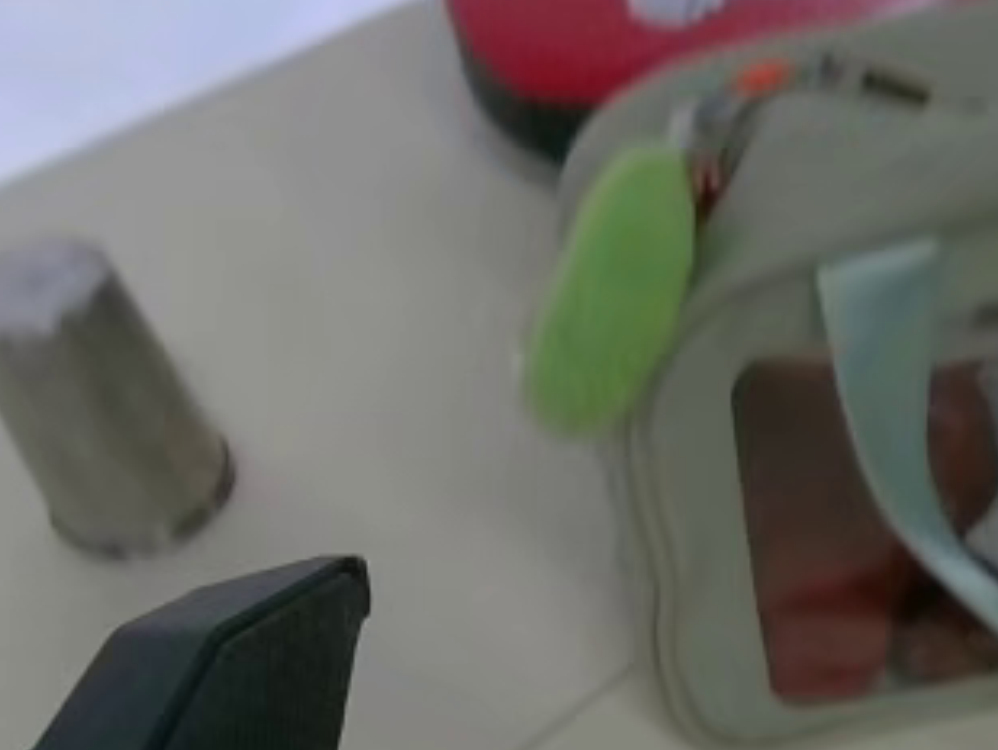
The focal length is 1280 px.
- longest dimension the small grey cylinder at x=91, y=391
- roughly 10.0 cm
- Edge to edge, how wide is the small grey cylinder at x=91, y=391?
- roughly 5.1 cm
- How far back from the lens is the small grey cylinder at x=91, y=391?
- roughly 36.7 cm
